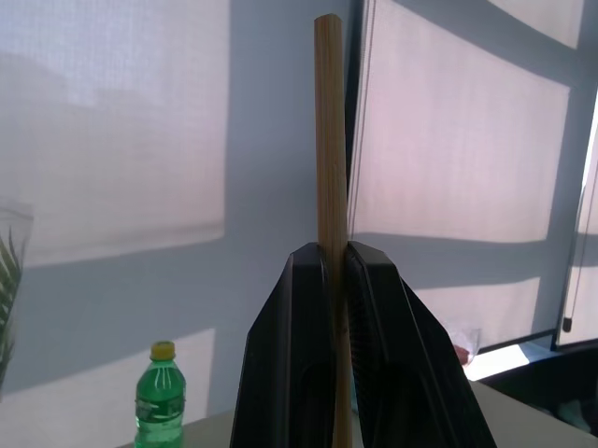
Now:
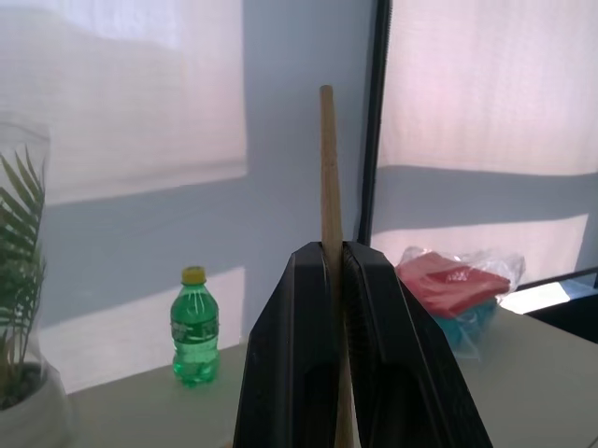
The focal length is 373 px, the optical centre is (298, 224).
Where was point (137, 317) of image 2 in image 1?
[97, 386]
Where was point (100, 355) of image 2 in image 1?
[52, 429]
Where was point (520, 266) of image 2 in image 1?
[478, 336]
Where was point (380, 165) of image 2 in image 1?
[348, 232]
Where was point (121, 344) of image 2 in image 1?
[76, 417]
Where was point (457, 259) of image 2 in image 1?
hidden
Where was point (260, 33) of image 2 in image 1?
[238, 110]
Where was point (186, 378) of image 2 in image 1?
out of view
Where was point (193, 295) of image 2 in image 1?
[162, 370]
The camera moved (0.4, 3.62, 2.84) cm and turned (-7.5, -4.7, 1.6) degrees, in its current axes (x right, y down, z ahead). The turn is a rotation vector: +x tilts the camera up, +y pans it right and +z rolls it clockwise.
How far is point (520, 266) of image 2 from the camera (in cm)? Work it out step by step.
In image 1: (478, 336)
Lens distortion: small
Without the rotation = (478, 336) rotated by (7.5, 4.7, -1.6) degrees = (514, 283)
Disparity in y = 283 - 266 = 17 px
Pixels from centre = 283 - 224 = 59 px
Depth = (focal length * move down - pixels from centre * move ahead) / disparity = (373 * 3.62 - 59 * 2.84) / 17 = (1350.26 - 167.56) / 17 = 1182.7 / 17 = 69.6 cm
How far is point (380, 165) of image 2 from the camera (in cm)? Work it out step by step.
In image 1: (348, 232)
Lens distortion: small
Without the rotation = (348, 232) rotated by (7.5, 4.7, -1.6) degrees = (380, 181)
Disparity in y = 181 - 165 = 16 px
Pixels from centre = 181 - 224 = -43 px
Depth = (focal length * move down - pixels from centre * move ahead) / disparity = (373 * 3.62 - (-43) * 2.84) / 16 = (1350.26 - (-122.12)) / 16 = 1472.38 / 16 = 92.0 cm
